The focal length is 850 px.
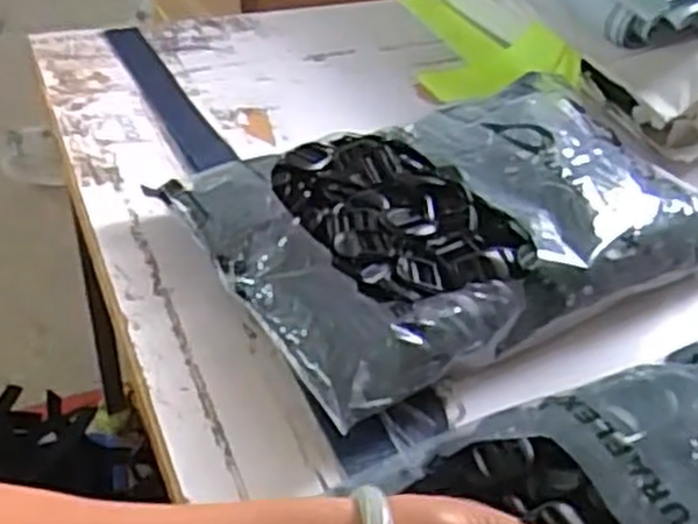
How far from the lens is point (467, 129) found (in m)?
0.684

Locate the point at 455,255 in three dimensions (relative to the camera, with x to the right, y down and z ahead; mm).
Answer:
(70, -4, 558)

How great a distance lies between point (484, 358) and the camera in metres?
0.542

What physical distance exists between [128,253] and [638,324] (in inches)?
14.91

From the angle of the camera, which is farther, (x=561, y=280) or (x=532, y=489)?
(x=561, y=280)

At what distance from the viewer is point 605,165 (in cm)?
65.6

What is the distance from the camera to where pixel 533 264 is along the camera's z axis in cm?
56.2

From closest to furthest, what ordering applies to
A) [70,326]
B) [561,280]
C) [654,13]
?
1. [561,280]
2. [654,13]
3. [70,326]

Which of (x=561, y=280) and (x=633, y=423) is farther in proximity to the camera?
(x=561, y=280)

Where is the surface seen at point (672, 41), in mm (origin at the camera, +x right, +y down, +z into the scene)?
(289, -197, 752)

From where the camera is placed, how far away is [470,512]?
1.234 feet

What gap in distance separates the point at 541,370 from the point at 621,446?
0.402ft

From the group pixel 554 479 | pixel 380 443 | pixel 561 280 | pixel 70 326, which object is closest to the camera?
pixel 554 479

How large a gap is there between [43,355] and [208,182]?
1.150 metres

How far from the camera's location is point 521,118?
2.280ft

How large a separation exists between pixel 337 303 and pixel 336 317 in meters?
0.012

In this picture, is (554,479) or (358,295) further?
(358,295)

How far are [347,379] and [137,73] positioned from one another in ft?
1.667

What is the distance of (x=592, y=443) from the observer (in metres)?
0.453

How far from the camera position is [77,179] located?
2.372 feet

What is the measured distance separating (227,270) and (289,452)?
14.5 centimetres

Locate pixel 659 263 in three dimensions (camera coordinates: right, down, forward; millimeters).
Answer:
(222, 1, 604)

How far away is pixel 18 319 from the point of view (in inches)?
66.27
